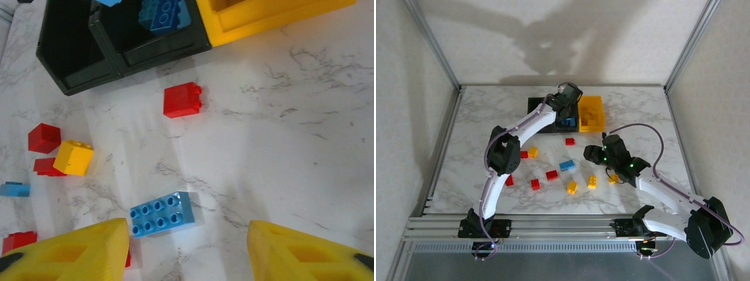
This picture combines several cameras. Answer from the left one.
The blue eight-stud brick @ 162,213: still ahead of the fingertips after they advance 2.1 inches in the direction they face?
Yes.
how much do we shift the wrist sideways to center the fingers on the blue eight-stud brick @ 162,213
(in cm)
Approximately 2.6 centimetres left.
